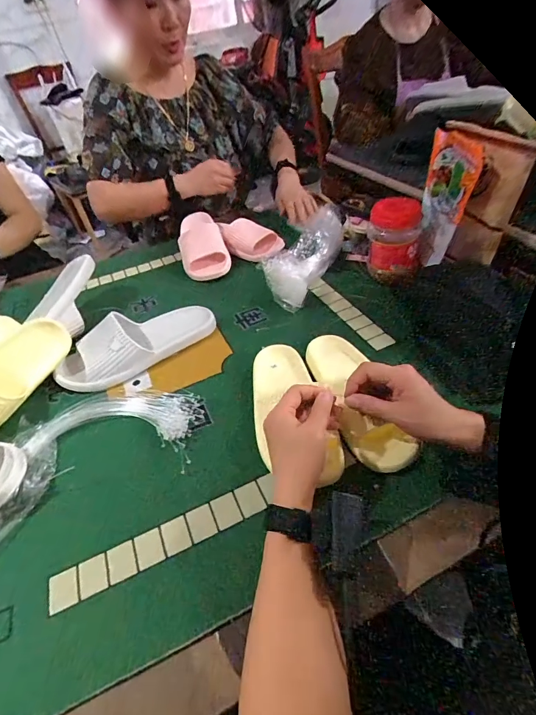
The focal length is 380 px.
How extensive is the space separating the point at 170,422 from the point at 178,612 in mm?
231

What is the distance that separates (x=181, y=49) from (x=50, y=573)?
105.7 centimetres

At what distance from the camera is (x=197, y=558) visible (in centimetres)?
40.7

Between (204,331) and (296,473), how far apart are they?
14.46 inches

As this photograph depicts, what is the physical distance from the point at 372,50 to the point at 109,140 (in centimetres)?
90.2

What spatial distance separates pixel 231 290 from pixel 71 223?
2.253m

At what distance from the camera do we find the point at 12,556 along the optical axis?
0.424m

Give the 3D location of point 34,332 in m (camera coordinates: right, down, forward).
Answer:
(-0.367, -0.039, 0.591)

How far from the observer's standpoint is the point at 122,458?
0.507 metres

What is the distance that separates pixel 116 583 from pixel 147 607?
0.147 ft

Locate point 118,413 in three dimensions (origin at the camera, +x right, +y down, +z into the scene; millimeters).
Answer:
(-222, 84, 558)

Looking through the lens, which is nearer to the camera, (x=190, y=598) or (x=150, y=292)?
(x=190, y=598)

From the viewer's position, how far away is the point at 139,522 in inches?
17.52

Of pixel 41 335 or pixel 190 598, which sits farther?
pixel 41 335

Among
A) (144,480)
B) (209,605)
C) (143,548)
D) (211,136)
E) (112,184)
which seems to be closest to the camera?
(209,605)

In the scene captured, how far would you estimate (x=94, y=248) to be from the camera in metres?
2.517

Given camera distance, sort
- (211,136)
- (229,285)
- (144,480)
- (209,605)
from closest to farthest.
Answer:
(209,605) < (144,480) < (229,285) < (211,136)

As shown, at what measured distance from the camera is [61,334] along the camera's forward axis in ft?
2.052

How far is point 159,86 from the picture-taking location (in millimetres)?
1036

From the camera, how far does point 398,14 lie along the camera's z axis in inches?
44.43

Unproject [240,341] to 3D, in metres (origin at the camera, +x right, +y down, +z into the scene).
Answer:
(-0.049, -0.029, 0.675)

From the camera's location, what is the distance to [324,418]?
0.408m

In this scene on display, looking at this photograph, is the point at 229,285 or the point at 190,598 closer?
the point at 190,598
